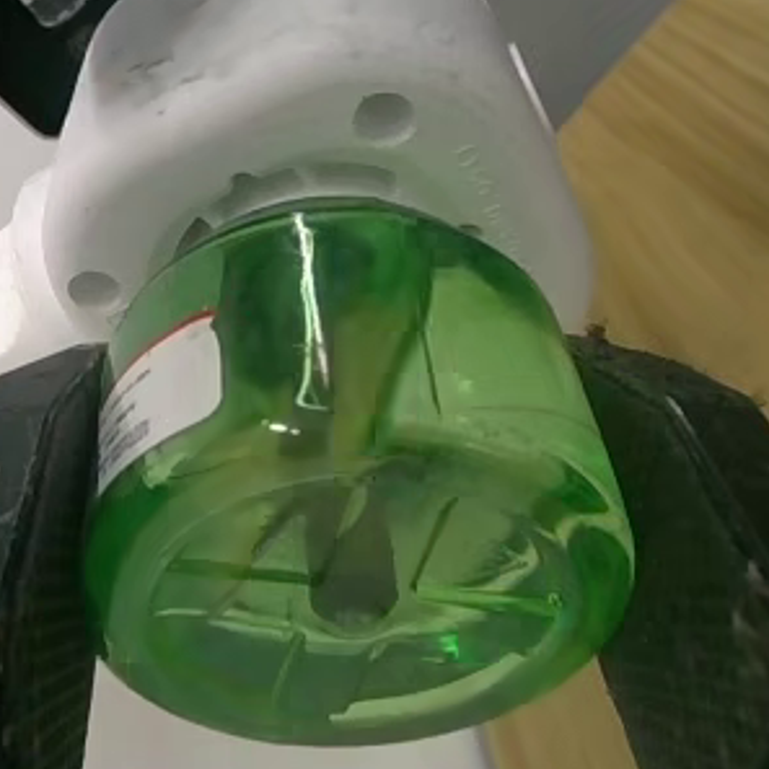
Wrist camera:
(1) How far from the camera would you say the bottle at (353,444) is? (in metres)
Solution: About 0.069m.
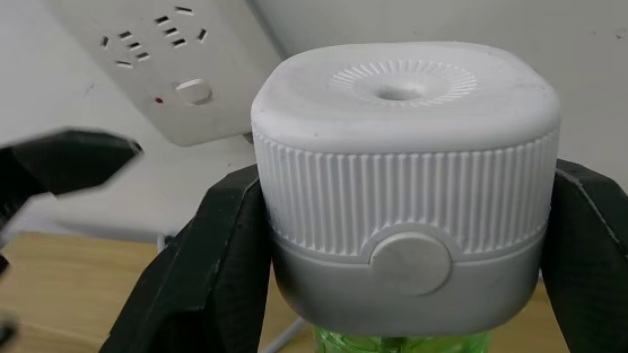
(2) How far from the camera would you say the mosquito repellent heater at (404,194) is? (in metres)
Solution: About 0.068m.
